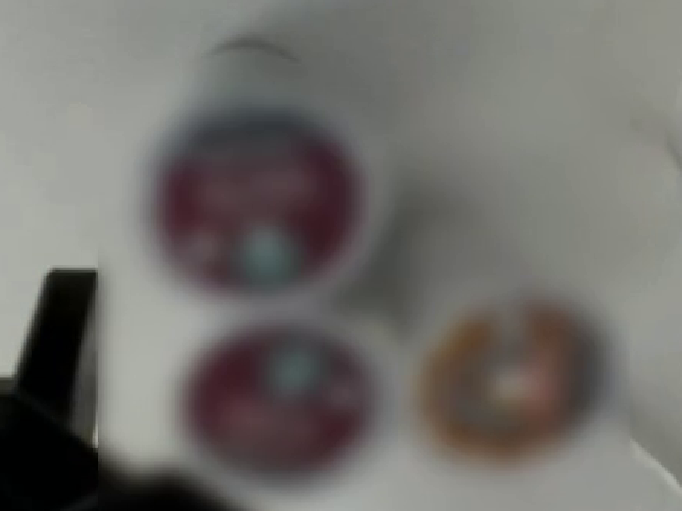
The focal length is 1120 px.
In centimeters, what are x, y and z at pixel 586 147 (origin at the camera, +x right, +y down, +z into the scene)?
(5.8, -2.6, 27.9)

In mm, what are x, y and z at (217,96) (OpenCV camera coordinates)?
(-24, -30, 212)

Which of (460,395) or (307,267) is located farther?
(460,395)

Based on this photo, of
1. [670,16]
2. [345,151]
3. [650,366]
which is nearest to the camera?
[345,151]

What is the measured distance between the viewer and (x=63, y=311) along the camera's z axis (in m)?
0.14

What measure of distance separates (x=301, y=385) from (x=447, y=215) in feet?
0.21

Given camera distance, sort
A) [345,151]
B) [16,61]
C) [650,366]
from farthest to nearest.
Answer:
[650,366] > [16,61] > [345,151]

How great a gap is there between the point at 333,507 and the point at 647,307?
0.10 meters

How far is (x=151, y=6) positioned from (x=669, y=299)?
0.15m

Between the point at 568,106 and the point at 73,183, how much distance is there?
11.9 cm

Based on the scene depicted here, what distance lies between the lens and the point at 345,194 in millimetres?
223

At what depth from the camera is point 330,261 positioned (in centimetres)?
23.0

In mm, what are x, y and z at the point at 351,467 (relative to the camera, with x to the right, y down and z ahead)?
(2, 47, 257)

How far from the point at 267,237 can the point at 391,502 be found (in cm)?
12.4

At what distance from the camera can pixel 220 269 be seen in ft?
0.74

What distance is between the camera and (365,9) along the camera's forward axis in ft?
0.83

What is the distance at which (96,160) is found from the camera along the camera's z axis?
260mm

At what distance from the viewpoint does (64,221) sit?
10.47 inches

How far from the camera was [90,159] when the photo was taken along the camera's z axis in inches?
10.22

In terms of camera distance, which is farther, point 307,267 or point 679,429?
point 679,429

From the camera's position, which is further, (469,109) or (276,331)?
(469,109)

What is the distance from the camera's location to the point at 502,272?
251 millimetres

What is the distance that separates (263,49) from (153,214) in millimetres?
55
